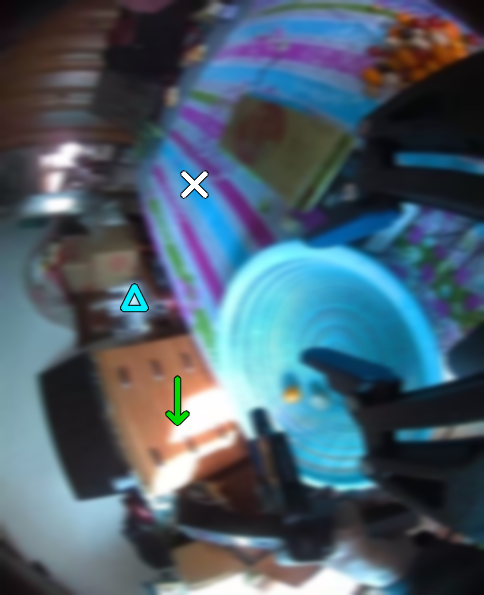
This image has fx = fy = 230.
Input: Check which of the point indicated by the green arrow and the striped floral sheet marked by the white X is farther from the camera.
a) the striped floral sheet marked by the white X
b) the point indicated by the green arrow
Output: b
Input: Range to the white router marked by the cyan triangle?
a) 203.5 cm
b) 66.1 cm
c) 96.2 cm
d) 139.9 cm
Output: d
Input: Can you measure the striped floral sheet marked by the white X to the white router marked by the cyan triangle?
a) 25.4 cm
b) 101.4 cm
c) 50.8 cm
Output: b
